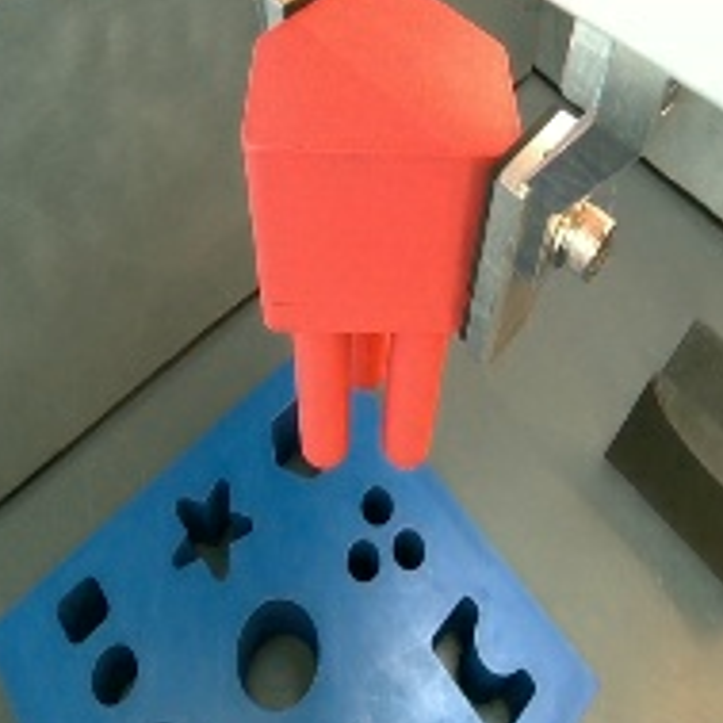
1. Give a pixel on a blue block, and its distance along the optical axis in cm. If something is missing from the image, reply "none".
(411, 644), 32 centimeters
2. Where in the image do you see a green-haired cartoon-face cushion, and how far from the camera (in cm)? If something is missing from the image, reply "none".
none
